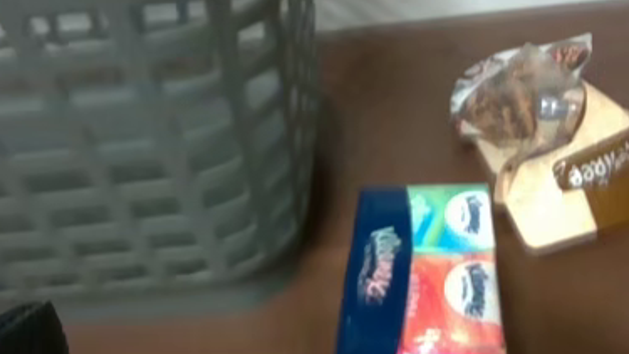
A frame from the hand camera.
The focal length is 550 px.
the spot at <384, 275> distance to camera: 10.2 inches
depth of the spot at <245, 272>: 11.8 inches
the spot at <291, 237> camera range: 12.2 inches
viewer distance to the spot at <289, 2>: 9.8 inches
the spot at <212, 185> to the spot at <289, 2> straight line: 3.5 inches
the spot at <212, 185> range from camera: 9.8 inches
Euclidean the spot at <245, 272>–the spot at <299, 146>: 2.9 inches
direct distance the spot at <384, 275>–the spot at <291, 237>: 2.7 inches
